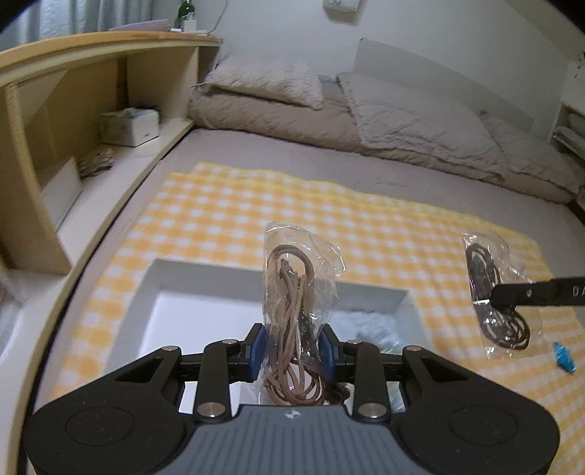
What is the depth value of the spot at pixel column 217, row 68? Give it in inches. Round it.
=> About 26 in.
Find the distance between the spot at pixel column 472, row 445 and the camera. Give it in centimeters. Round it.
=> About 4 cm.
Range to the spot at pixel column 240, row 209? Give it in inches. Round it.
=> About 18 in.
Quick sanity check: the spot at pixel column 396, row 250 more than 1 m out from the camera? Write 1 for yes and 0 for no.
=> 0
